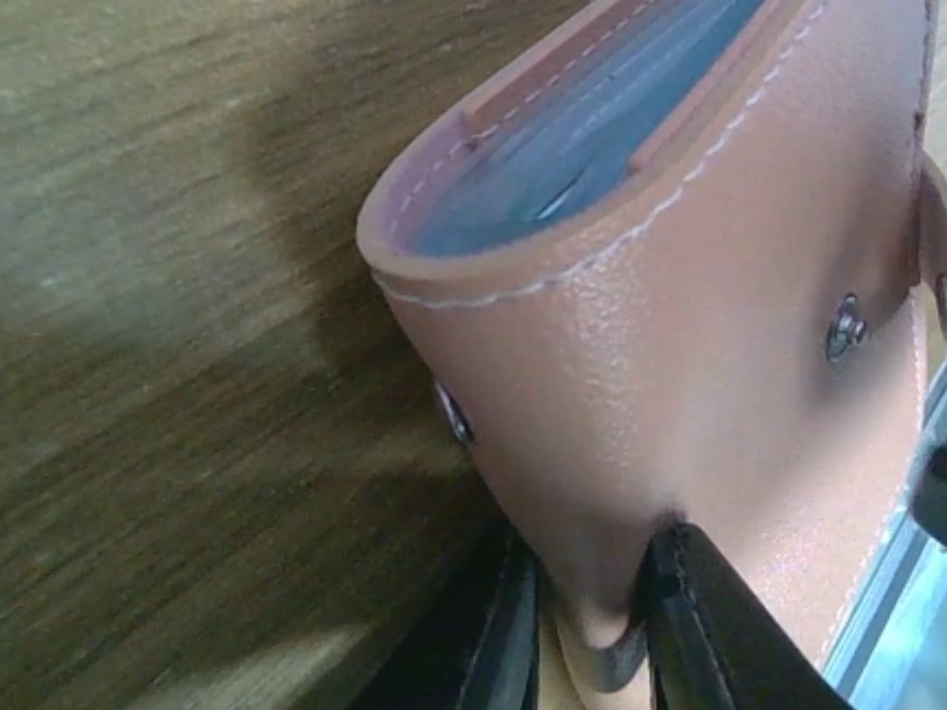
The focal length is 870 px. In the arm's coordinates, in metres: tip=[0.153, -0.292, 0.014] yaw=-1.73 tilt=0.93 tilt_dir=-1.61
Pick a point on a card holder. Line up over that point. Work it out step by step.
Card holder: at (648, 254)
Where the gripper would land: (591, 579)
Offset right in the picture ≈ -0.013 m (as if seen from straight overhead; perspective puts the point's pixel right of the landing spot)
Offset up in the picture ≈ 0.044 m
Picture right, in the arm's axes = (cos(yaw), sin(yaw)) = (cos(-1.73), sin(-1.73)) = (-0.159, -0.987)
Picture up, in the arm's axes = (-sin(yaw), cos(yaw)) = (0.987, -0.159)
Move = offset right × picture right + offset up × picture up = -0.013 × (-0.159, -0.987) + 0.044 × (0.987, -0.159) = (0.045, 0.006) m
Goal = tip + move = (0.153, -0.292) + (0.045, 0.006) = (0.198, -0.286) m
Length of the move = √(0.045² + 0.006²) = 0.045 m
Lined up already (within 0.02 m)? 0.045 ≥ 0.02, so no
